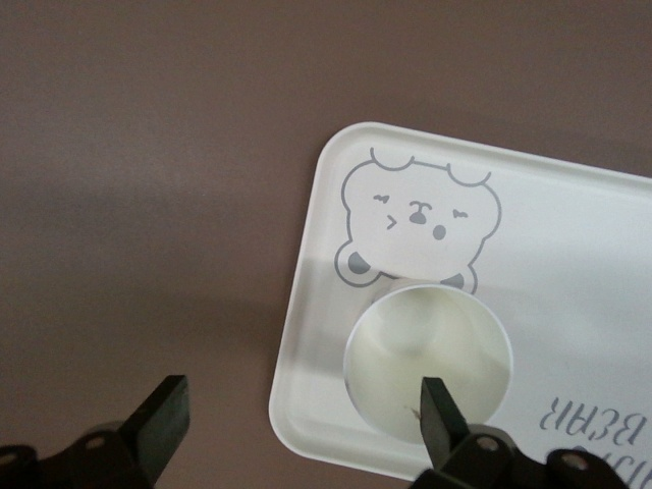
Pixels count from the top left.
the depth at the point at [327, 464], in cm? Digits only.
27.2
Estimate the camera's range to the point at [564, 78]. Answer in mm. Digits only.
248
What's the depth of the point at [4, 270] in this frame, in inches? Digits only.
10.8
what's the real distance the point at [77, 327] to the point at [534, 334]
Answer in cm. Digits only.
31.2
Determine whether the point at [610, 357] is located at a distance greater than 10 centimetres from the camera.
Yes.
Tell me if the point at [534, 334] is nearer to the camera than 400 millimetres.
Yes.
